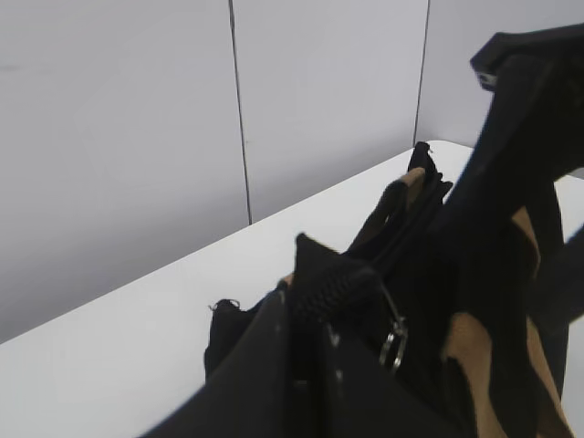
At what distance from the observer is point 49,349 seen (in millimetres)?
392

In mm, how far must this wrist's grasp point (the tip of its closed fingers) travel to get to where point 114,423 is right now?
275

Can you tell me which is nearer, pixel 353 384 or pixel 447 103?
pixel 353 384

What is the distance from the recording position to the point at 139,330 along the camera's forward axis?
410mm

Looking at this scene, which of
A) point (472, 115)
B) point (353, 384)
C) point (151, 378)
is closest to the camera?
point (353, 384)

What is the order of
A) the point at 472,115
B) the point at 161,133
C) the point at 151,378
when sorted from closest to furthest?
1. the point at 151,378
2. the point at 161,133
3. the point at 472,115

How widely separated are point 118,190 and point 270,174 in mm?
230

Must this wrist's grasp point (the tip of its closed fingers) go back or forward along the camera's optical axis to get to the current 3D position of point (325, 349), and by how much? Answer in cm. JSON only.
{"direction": "back", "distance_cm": 3.3}

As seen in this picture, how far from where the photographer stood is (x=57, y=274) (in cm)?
49.5

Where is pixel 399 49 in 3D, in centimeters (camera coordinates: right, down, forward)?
(18.2, -27.4, 78.5)

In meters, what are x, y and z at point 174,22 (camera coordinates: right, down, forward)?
(-0.132, -0.202, 0.494)

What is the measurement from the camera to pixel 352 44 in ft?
2.298

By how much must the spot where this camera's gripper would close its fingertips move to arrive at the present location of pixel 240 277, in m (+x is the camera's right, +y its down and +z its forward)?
(-0.060, 0.043, 0.351)

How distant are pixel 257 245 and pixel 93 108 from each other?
229mm

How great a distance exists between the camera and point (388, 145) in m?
0.867

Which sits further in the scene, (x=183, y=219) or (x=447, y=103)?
(x=447, y=103)

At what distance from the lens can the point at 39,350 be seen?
1.285ft

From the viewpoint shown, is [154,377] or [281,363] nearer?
[281,363]

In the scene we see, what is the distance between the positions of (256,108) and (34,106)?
0.271 m

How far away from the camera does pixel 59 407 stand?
338 millimetres

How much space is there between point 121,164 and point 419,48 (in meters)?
0.580

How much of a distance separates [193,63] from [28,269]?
288 millimetres

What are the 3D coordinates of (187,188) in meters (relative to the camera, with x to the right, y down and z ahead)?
(-0.138, -0.023, 0.577)

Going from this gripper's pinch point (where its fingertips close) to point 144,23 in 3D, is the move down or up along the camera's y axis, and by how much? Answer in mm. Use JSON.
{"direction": "up", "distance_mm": 224}

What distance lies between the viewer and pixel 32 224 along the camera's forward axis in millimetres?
461

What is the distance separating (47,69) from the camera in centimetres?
42.5

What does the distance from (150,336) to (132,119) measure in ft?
0.783
